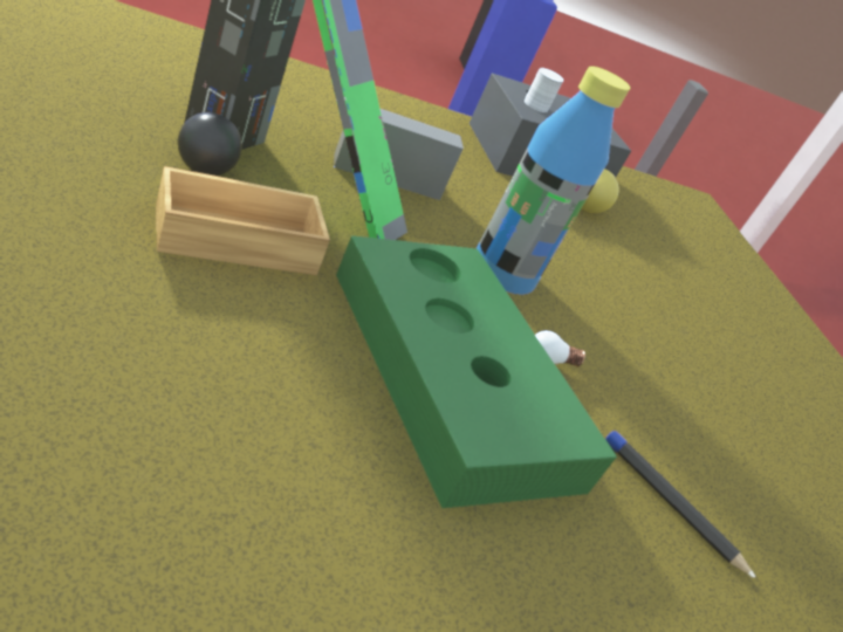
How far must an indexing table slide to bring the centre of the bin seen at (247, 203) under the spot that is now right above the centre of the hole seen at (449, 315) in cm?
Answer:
14.3 cm
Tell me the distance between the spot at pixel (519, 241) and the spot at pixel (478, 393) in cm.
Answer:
17.0 cm
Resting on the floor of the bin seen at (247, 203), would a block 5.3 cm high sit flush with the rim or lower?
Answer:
no
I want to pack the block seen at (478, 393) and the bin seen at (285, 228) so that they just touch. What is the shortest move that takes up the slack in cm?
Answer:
1.4 cm
